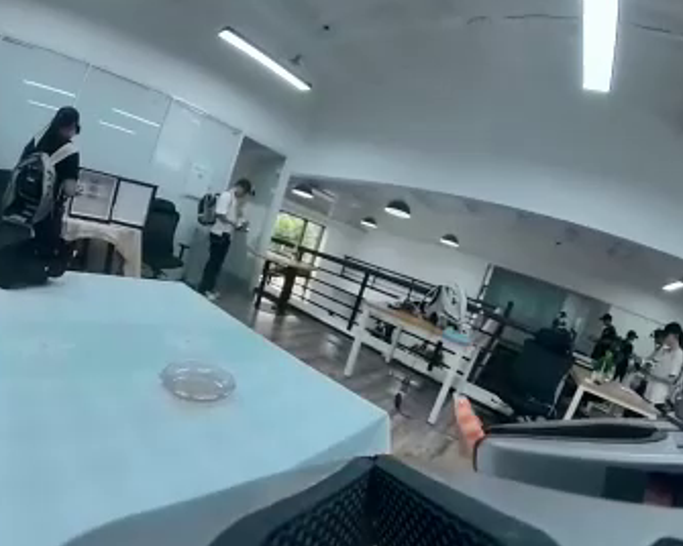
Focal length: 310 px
Query: The surface at (x=637, y=471) — depth in m? Digits only.
Result: 0.07
Query: From where this photo was taken, how far away is the surface at (x=384, y=337) in m? Digits only.
Result: 3.70
Query: Which is the far one, the surface at (x=90, y=235) or the surface at (x=92, y=404)?
Result: surface at (x=90, y=235)
Query: Depth estimate for the surface at (x=186, y=84), please. (Unit: m) Digits only.
Result: 3.16
Query: What's the distance from my viewpoint to the surface at (x=400, y=68) in m? Digits only.
Result: 3.42
